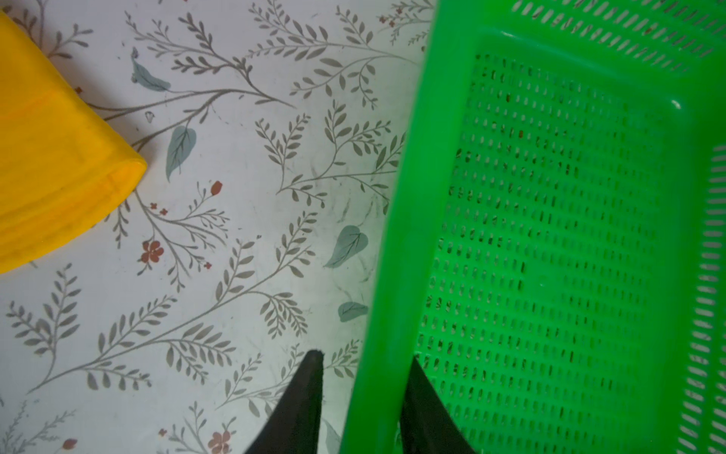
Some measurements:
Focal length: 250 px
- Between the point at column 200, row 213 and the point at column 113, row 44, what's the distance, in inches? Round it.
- Straight line: 4 inches.
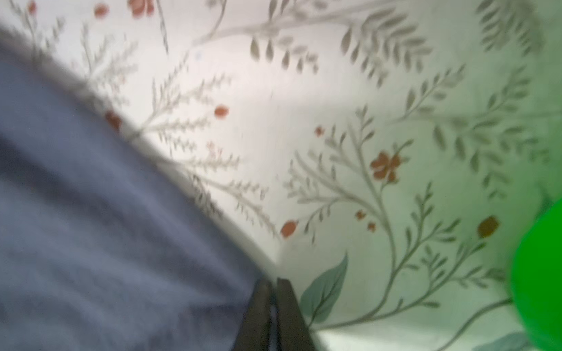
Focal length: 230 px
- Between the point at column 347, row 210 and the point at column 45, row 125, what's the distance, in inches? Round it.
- Straight line: 6 inches.
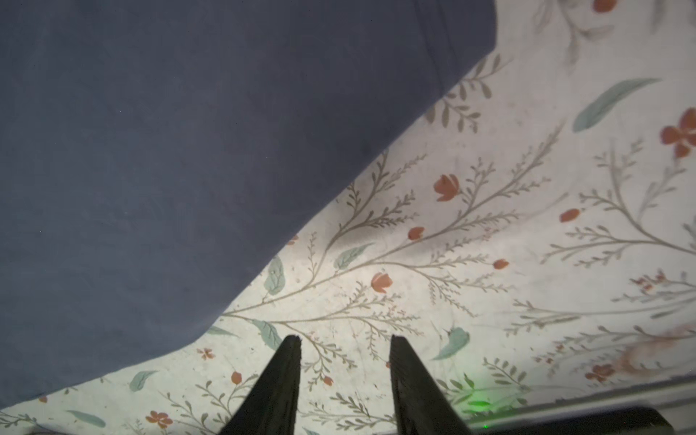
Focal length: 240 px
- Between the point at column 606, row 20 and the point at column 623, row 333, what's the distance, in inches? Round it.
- Straight line: 6 inches.
